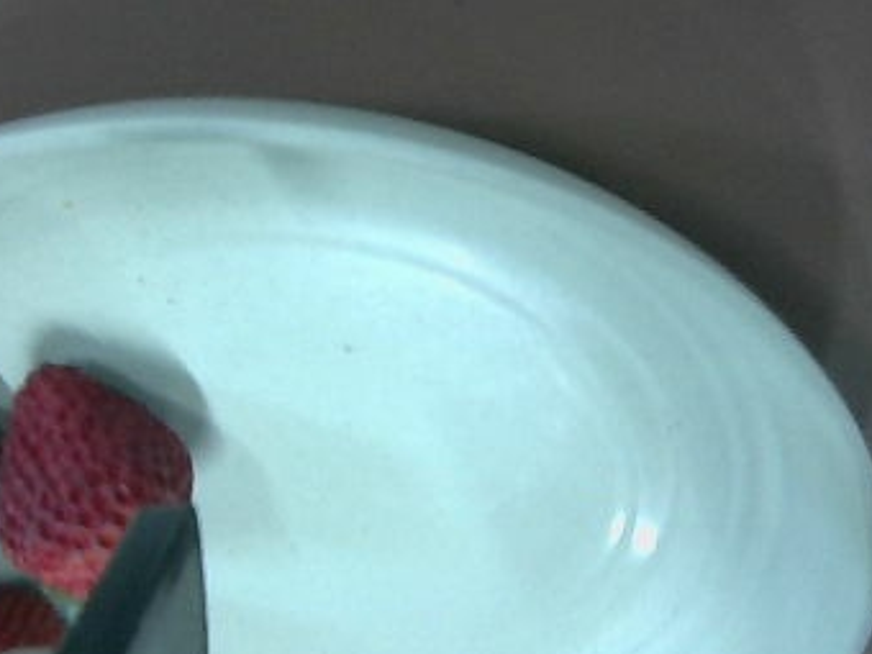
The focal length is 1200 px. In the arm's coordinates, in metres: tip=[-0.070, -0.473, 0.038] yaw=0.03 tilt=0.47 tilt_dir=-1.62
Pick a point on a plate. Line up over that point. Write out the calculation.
Plate: at (542, 521)
Spot straight below the gripper: (560, 336)
Gap right in the picture: about -0.003 m
Gap up in the picture: about -0.051 m
Picture right, in the arm's axes = (cos(yaw), sin(yaw)) = (cos(0.03), sin(0.03)) = (1.000, 0.030)
Picture up, in the arm's axes = (-sin(yaw), cos(yaw)) = (-0.030, 1.000)
Move = gap right * picture right + gap up * picture up = -0.003 * (1.000, 0.030) + (-0.051) * (-0.030, 1.000) = (-0.001, -0.051) m
Goal = tip + move = (-0.070, -0.473) + (-0.001, -0.051) = (-0.071, -0.524) m
Length of the move = sqrt((-0.001)^2 + (-0.051)^2) = 0.051 m
Lined up to begin with (within 0.02 m)? 0.051 >= 0.02, so no
